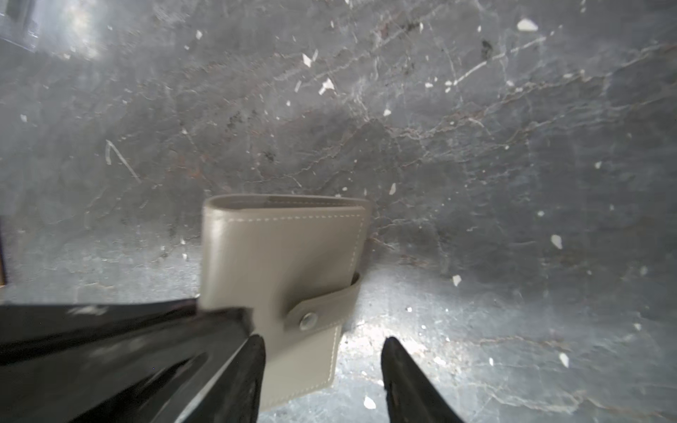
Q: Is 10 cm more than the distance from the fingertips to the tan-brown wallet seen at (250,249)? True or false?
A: True.
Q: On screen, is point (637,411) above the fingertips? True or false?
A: False.
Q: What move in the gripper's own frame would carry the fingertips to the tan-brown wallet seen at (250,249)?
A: Left 2.9 cm; up 3.6 cm; forward 1.2 cm.
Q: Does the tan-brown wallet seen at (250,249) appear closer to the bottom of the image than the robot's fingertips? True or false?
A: False.
